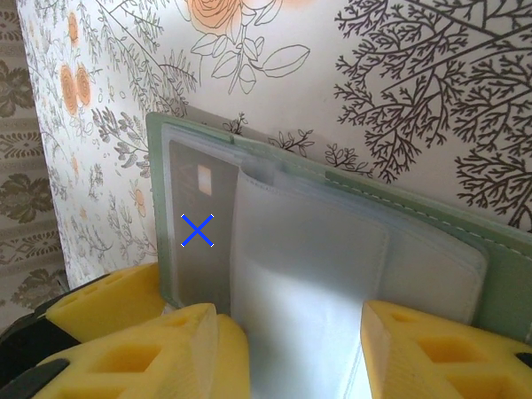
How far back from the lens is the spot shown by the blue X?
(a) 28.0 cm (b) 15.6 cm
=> (b)
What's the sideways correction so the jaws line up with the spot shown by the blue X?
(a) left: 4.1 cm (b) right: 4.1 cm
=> (a)
